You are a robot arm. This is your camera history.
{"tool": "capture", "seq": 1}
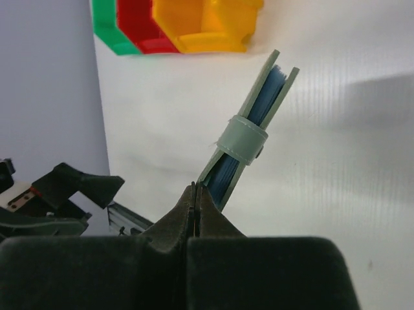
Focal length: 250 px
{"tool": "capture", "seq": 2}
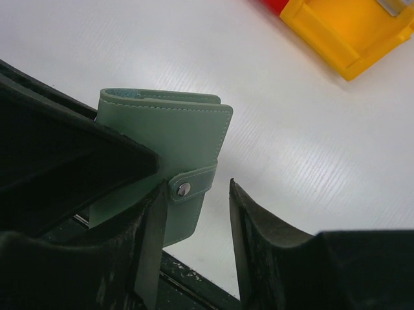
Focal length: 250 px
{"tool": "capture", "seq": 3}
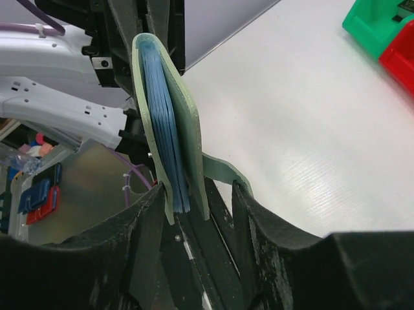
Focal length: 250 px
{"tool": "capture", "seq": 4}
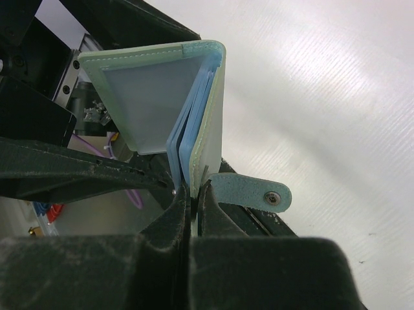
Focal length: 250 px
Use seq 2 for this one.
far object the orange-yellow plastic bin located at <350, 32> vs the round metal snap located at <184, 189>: The orange-yellow plastic bin.
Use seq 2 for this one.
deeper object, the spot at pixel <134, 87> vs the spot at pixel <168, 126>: The spot at pixel <134, 87>.
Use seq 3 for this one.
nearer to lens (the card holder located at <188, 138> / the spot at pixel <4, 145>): The card holder located at <188, 138>.
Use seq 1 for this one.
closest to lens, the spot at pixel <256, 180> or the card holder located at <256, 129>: The card holder located at <256, 129>.
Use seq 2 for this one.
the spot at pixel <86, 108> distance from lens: 11.2 cm.
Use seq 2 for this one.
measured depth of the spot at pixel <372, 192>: 33.2 cm.
